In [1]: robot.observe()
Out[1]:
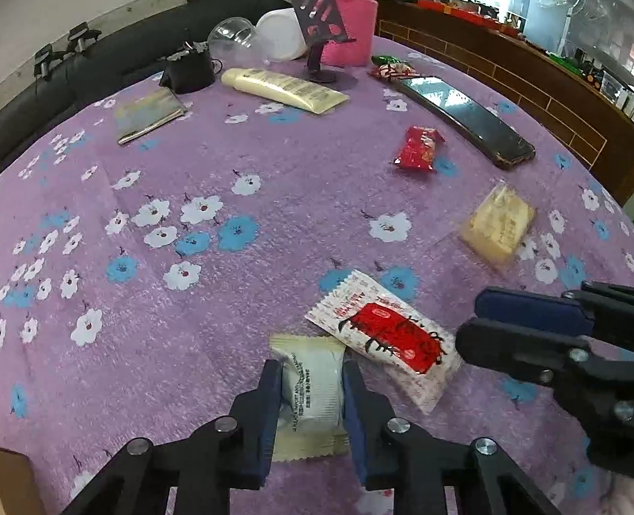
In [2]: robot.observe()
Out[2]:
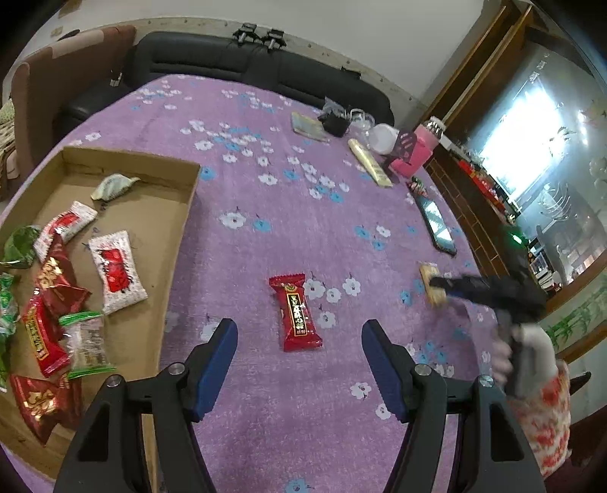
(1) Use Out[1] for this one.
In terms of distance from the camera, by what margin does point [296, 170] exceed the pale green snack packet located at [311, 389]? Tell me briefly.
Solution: Roughly 9.2 centimeters farther from the camera.
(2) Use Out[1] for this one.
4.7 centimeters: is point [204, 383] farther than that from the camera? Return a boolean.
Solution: True
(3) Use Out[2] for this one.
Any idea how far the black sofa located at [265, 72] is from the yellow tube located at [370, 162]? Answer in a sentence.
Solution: The distance is about 108.8 centimeters.
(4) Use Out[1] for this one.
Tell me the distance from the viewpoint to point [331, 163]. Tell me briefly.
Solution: Depth: 20.1 centimeters.
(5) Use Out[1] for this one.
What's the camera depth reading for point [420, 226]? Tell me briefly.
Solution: About 16.9 centimeters.
